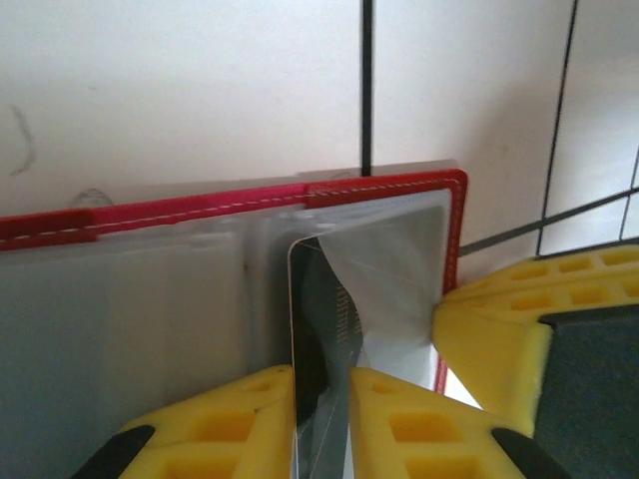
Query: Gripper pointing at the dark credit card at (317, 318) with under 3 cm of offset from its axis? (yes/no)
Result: Yes.
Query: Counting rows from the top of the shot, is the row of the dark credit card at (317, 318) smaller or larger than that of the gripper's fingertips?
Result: The row number is smaller for the dark credit card at (317, 318).
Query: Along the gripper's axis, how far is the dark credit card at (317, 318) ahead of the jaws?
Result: About 6 mm, forward only.
